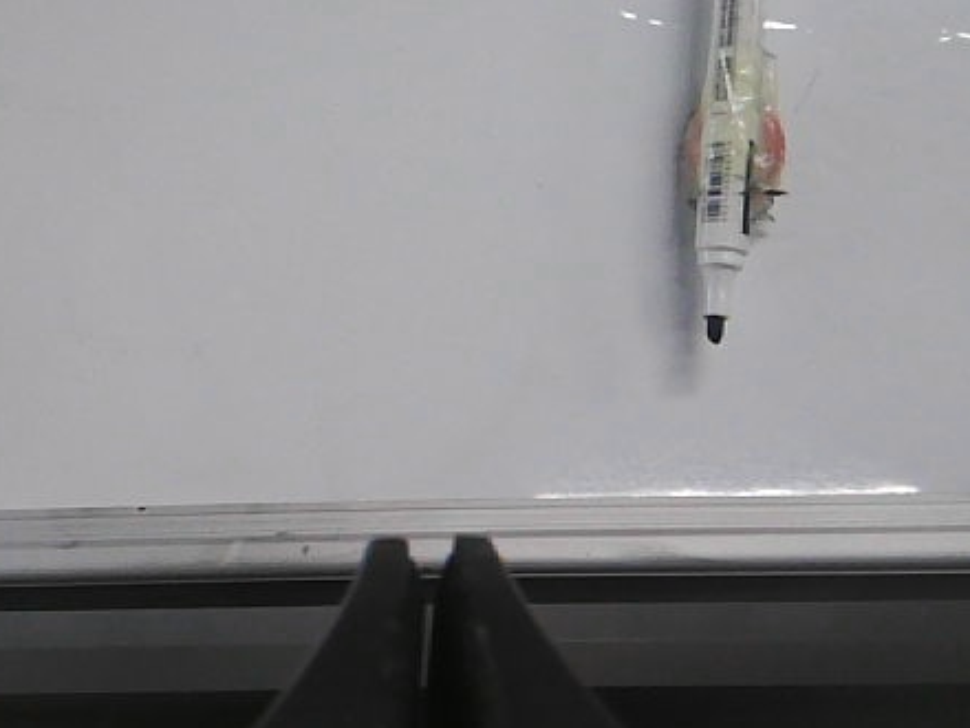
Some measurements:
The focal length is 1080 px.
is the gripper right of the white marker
No
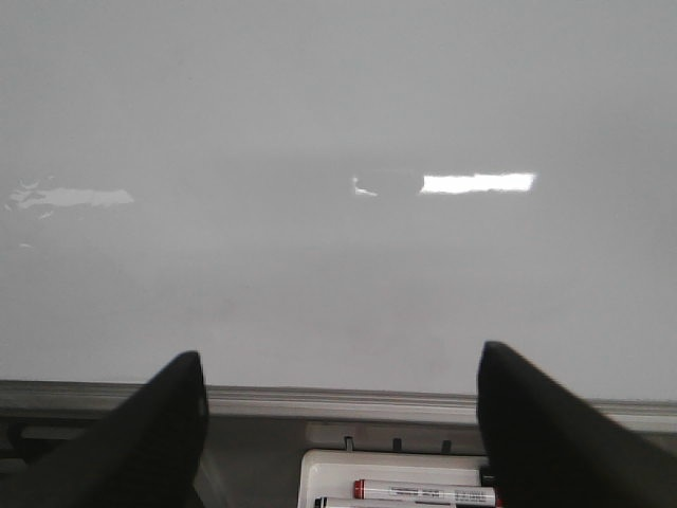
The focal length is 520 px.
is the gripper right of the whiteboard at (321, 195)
Yes
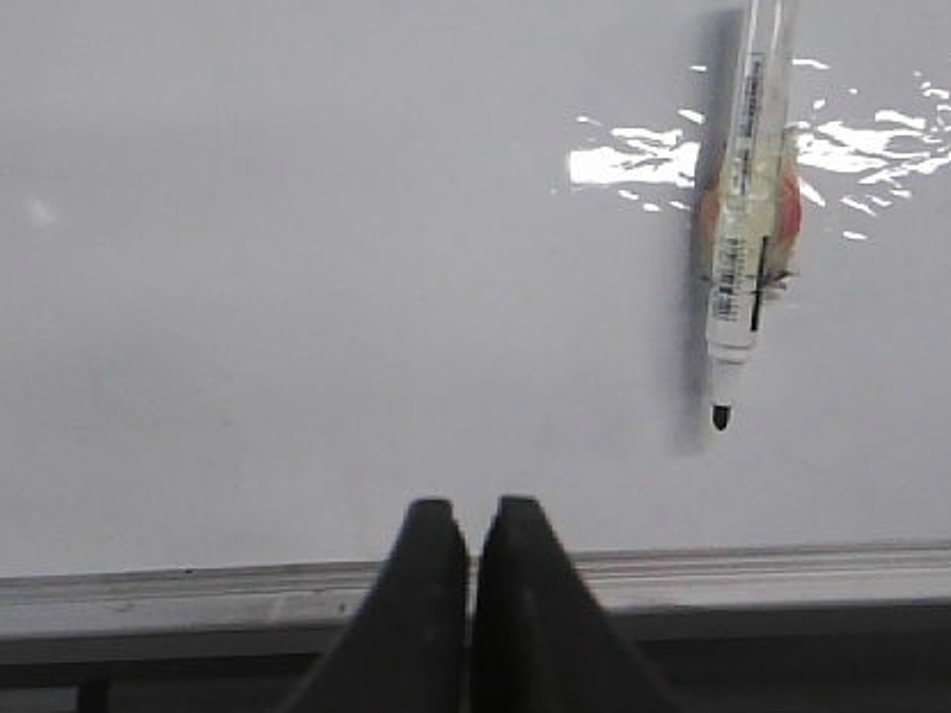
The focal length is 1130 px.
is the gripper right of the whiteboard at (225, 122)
Yes
